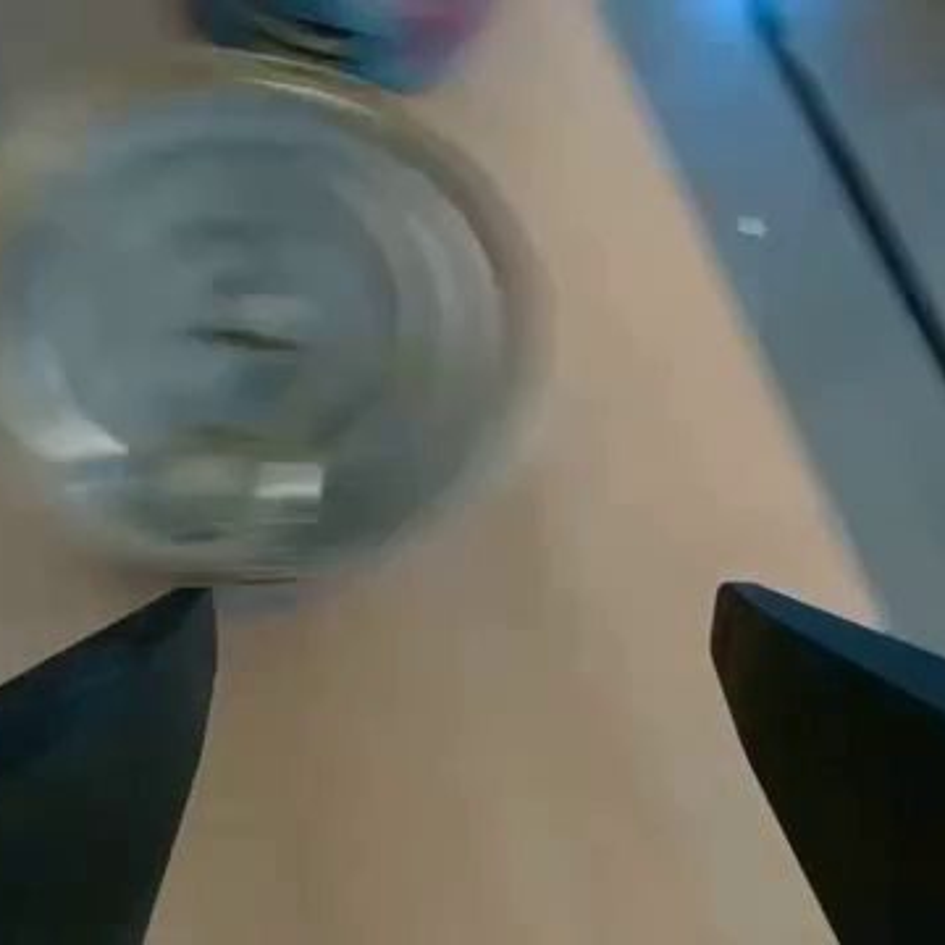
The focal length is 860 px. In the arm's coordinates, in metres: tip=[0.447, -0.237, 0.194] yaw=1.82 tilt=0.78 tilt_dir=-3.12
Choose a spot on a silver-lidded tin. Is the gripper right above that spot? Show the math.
Silver-lidded tin: at (261, 342)
Spot straight below the gripper: (302, 747)
Offset right in the picture ≈ -0.028 m
Offset up in the picture ≈ 0.069 m
Picture right, in the arm's axes = (cos(yaw), sin(yaw)) = (cos(1.82), sin(1.82)) = (-0.247, 0.969)
Picture up, in the arm's axes = (-sin(yaw), cos(yaw)) = (-0.969, -0.247)
Move = offset right × picture right + offset up × picture up = -0.028 × (-0.247, 0.969) + 0.069 × (-0.969, -0.247) = (-0.060, -0.044) m
Goal = tip + move = (0.447, -0.237) + (-0.060, -0.044) = (0.387, -0.281) m
Distance to move = √((-0.060)² + (-0.044)²) = 0.074 m
Lined up (within 0.02 m)? 0.074 ≥ 0.02, so no
